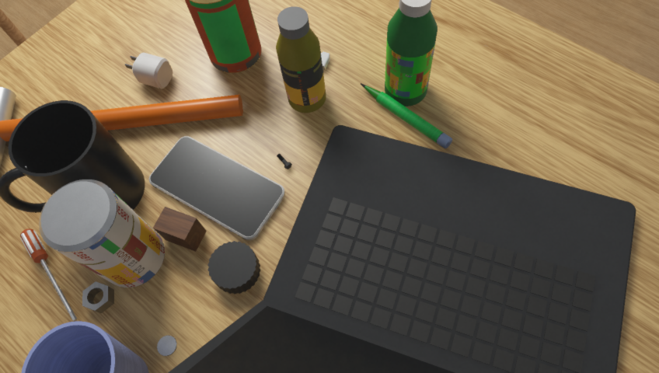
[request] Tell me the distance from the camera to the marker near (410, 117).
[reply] Approximately 23in.
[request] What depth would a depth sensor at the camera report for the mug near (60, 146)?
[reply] Somewhere near 21in.
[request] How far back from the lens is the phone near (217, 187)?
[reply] 22in from the camera.
